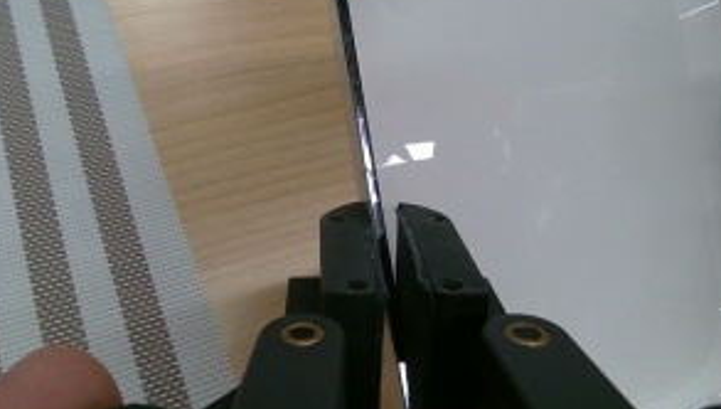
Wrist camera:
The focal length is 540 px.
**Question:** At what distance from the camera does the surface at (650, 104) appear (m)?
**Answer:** It's roughly 0.172m from the lens.

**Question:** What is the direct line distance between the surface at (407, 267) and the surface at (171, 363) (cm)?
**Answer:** Around 10.1cm.

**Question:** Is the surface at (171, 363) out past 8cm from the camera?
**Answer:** Yes

